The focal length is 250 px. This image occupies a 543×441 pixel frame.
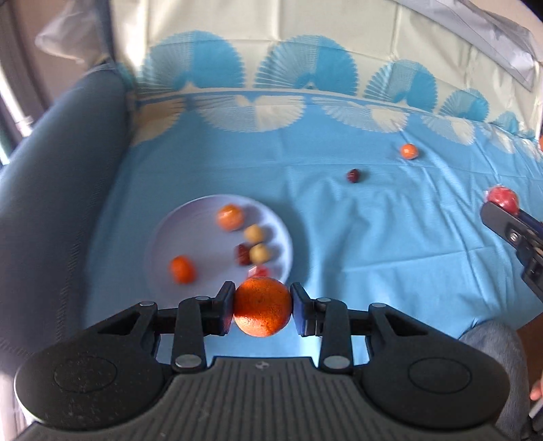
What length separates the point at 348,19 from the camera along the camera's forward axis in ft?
1.377

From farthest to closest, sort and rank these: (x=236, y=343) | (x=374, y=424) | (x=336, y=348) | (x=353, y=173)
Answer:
1. (x=353, y=173)
2. (x=236, y=343)
3. (x=336, y=348)
4. (x=374, y=424)

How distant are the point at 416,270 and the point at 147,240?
1.321 feet

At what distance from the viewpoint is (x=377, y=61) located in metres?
0.498

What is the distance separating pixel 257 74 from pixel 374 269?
1.599 feet

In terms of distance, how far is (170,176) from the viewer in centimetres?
42.0

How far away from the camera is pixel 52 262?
0.789 feet

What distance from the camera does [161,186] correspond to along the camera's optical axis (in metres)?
0.406

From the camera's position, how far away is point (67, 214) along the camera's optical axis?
0.284 m

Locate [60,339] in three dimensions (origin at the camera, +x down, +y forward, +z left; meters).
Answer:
(0.137, 0.209, 0.248)

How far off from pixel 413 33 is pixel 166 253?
0.759 metres

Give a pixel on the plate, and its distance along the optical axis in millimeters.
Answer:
(190, 221), 358 millimeters

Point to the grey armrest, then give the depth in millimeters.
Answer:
[57,189], 272 millimeters

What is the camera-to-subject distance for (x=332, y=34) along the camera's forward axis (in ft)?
1.481

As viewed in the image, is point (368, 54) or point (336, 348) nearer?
point (336, 348)

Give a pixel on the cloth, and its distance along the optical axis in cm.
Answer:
(390, 237), 36.0 cm

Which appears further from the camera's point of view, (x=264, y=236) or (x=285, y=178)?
(x=285, y=178)

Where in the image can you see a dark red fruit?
(354, 175)

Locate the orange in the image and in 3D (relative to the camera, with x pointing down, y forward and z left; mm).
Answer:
(262, 307), at (41, 125, 1)

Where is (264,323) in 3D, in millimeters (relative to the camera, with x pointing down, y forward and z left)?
(50, 124, 0)

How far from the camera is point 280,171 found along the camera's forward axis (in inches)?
17.09

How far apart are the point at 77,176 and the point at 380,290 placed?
0.484 meters
